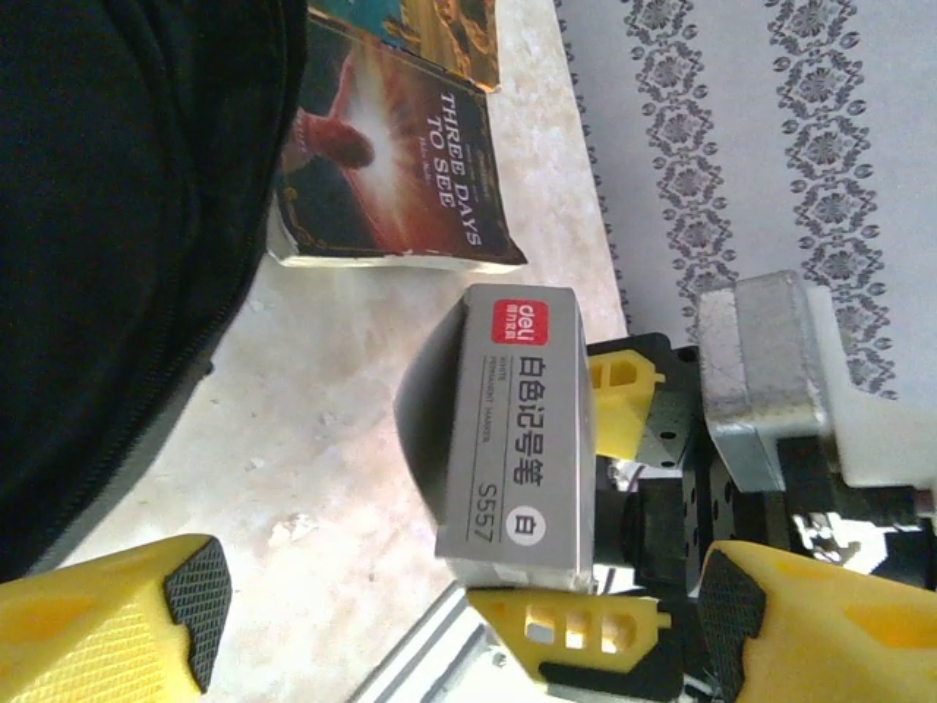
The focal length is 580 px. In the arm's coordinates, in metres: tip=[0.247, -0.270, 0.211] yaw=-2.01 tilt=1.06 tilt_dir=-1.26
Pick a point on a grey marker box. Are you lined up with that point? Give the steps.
Grey marker box: at (520, 425)
Going straight down, the gripper lands at: (43, 505)
Offset right in the image ≈ 0.049 m
Offset up in the image ≈ 0.027 m
Image right, in the arm's axes = (cos(yaw), sin(yaw)) = (cos(-2.01), sin(-2.01)) = (-0.425, -0.905)
Image up, in the arm's axes = (-sin(yaw), cos(yaw)) = (0.905, -0.425)
Move = offset right · image right + offset up · image up = 0.049 · (-0.425, -0.905) + 0.027 · (0.905, -0.425) = (0.004, -0.056) m
Target = tip + move = (0.247, -0.270) + (0.004, -0.056) = (0.251, -0.326) m
Distance to move = √(0.004² + (-0.056)²) = 0.056 m
Lined up (within 0.02 m)? 0.056 ≥ 0.02, so no
